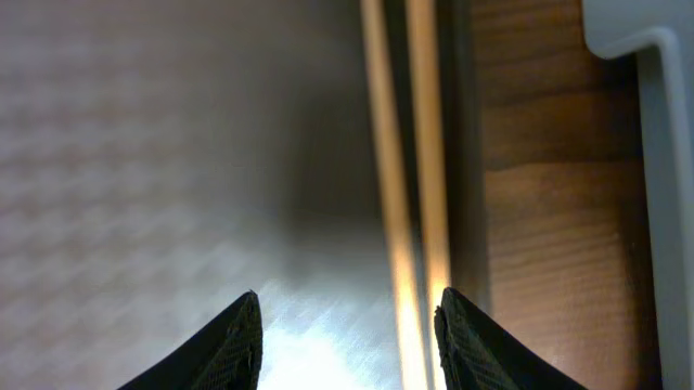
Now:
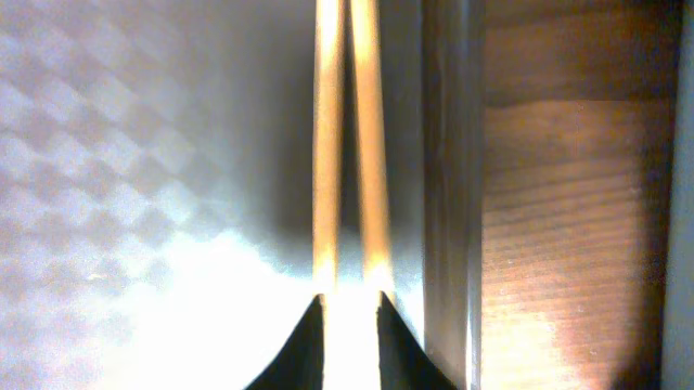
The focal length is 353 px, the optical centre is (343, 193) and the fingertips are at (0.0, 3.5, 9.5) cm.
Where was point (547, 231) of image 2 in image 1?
[546, 273]
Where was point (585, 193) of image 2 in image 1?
[575, 239]
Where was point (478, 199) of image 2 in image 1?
[485, 248]
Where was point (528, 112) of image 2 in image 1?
[521, 173]
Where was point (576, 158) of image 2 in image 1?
[564, 210]
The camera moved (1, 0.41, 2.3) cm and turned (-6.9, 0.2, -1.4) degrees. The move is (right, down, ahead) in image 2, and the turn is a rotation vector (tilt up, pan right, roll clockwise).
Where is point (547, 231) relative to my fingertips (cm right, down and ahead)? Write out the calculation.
In image 1: (546, 273)
Lens distortion: small
Without the rotation = (546, 273) rotated by (6.9, -0.2, 1.4) degrees = (539, 234)
Shift in x = 539 - 547 = -8 px, too small to triangulate
Depth ≈ 12.5 cm
Right of the camera = (x - centre x) · depth / focal length = (547 - 343) · 12.5 / 353 = 7.2 cm
Down from the camera = (y - centre y) · depth / focal length = (231 - 193) · 12.5 / 353 = 1.3 cm
From the fingertips = (right, down, depth) - fingertips = (7.2, 1.3, 12.5) - (0.0, 3.5, 9.5) = (7.2, -2.2, 3.0) cm
Would closing now pinch that exact spot? no
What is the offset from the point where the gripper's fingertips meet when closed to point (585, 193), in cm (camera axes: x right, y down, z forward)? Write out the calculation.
In image 1: (575, 239)
Lens distortion: small, but there's too little parallax to triangulate reliably
Depth ≈ 12.3 cm
Right of the camera = (x - centre x) · depth / focal length = (585 - 343) · 12.3 / 353 = 8.4 cm
Down from the camera = (y - centre y) · depth / focal length = (193 - 193) · 12.3 / 353 = 0.0 cm
From the fingertips = (right, down, depth) - fingertips = (8.4, 0.0, 12.3) - (0.0, 3.5, 9.5) = (8.4, -3.5, 2.8) cm
Would closing now pinch that exact spot? no
